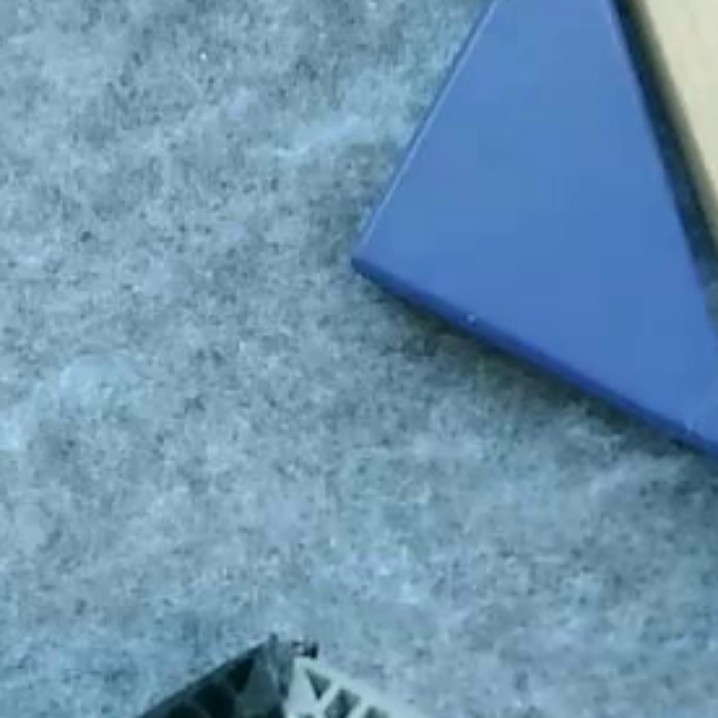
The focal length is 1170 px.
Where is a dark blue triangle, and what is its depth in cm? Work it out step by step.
Pixel: (526, 222)
Edges: (354, 261), (662, 165)
Apparent size = sqrt((662 - 354)^2 + (261 - 165)^2) = 323 px
Physical size ≈ 3.3 cm
Distance from the camera = focal length * physical size / apparent size = 1170 * 3.3 / 323 = 12.0 cm
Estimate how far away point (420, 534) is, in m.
0.131
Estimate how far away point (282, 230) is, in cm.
13.6
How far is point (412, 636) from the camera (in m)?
0.131
